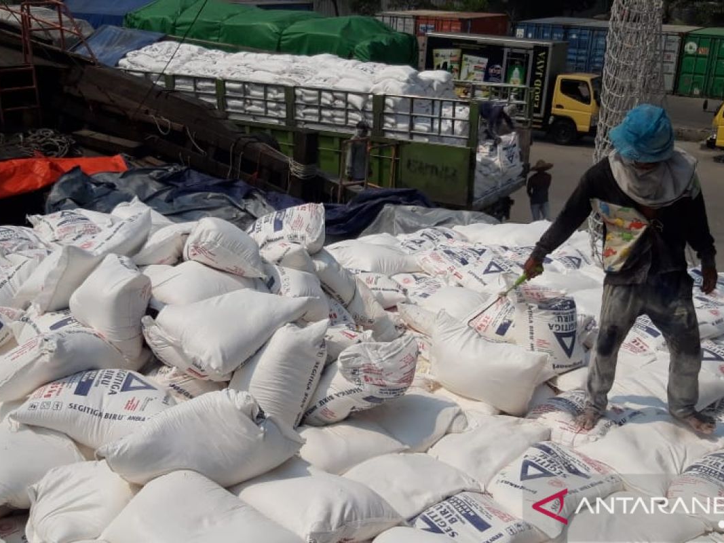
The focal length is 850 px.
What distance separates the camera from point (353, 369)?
3207 mm

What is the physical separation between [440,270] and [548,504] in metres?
2.37

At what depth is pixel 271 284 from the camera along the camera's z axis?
3.92 metres

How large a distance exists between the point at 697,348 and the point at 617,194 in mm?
720

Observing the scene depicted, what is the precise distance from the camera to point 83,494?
8.77 ft

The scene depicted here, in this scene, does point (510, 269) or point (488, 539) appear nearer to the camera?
point (488, 539)

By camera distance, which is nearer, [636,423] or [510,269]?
[636,423]

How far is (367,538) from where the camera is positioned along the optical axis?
2.62 metres

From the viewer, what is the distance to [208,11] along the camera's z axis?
15.7 meters

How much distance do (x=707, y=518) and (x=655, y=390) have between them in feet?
3.14

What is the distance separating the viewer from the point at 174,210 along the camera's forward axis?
6.75 meters

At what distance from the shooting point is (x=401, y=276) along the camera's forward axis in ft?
16.8

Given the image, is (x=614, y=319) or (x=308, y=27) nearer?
(x=614, y=319)

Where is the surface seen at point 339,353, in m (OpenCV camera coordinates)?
(-0.09, 0.33, 3.37)

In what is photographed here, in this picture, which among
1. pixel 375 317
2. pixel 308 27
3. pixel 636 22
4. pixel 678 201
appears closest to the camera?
pixel 678 201

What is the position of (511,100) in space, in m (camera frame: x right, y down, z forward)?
(1.87, -2.14, 10.64)

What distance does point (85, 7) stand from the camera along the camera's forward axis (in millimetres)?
18284

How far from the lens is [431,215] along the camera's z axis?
676cm

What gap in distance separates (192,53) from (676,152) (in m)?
9.25

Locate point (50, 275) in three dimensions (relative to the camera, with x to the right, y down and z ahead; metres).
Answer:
(-1.34, 0.02, 3.63)

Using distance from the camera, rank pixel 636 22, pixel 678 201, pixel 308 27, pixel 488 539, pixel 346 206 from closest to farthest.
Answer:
pixel 488 539 < pixel 678 201 < pixel 636 22 < pixel 346 206 < pixel 308 27

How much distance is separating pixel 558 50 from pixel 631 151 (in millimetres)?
14546

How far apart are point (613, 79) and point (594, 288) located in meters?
1.78
